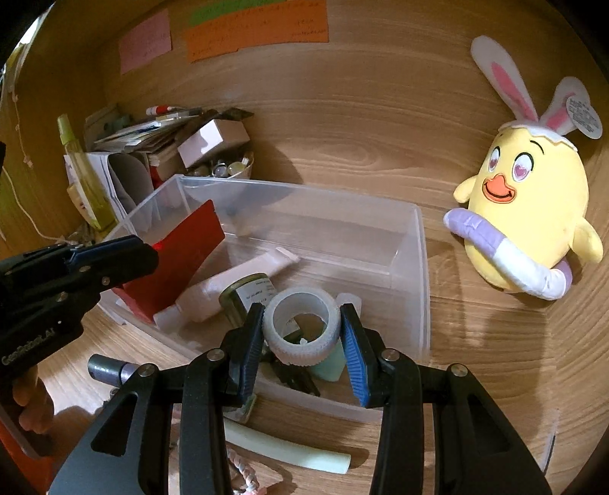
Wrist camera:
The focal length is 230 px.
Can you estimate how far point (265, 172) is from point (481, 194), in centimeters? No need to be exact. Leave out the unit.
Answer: 29
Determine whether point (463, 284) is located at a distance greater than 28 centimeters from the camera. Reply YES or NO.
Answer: NO
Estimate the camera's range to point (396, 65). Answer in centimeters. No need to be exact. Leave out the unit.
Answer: 19
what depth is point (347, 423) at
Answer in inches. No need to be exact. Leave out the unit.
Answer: 5
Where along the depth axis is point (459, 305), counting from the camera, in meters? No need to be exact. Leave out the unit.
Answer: 0.19
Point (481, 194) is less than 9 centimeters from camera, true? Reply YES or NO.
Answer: NO
